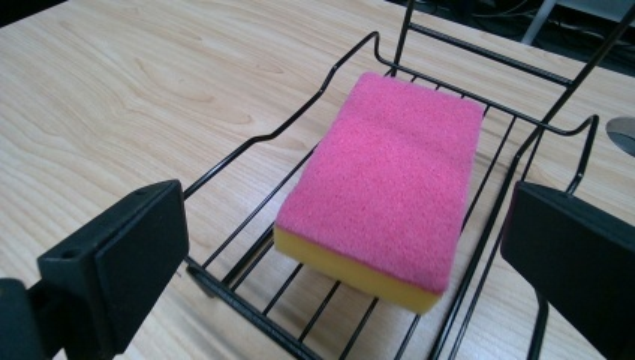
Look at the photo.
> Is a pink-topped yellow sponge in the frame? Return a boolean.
True
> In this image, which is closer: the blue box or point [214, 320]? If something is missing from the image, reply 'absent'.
absent
